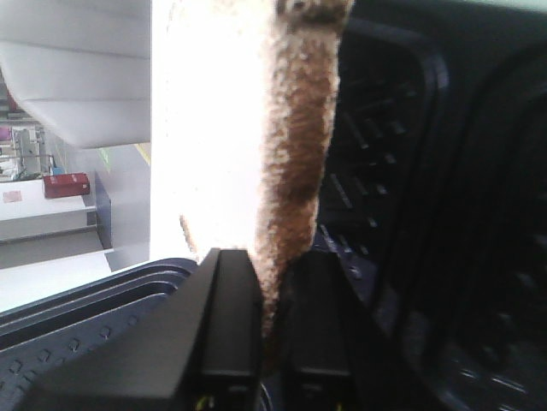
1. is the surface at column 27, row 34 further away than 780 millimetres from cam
yes
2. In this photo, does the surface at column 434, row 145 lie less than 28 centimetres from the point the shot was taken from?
yes
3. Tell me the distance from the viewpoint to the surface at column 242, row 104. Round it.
10 centimetres
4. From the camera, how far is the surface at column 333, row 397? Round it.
7 centimetres
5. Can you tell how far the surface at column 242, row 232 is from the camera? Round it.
11 centimetres
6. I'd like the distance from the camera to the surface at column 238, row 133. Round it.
11 centimetres
